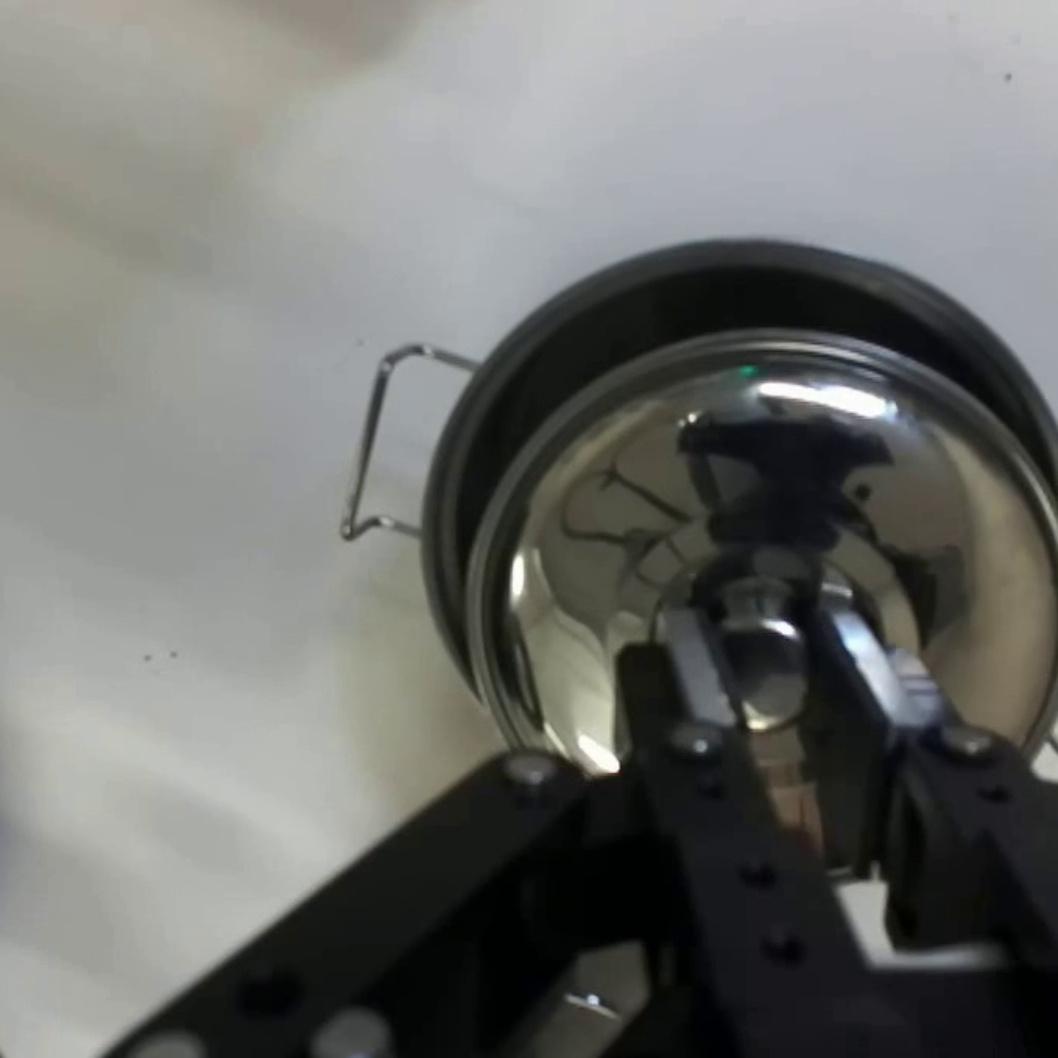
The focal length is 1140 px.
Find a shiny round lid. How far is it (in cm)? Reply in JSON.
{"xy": [772, 469], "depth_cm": 17.4}
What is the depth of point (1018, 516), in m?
0.175
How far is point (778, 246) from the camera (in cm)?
18.3
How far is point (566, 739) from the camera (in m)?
0.192
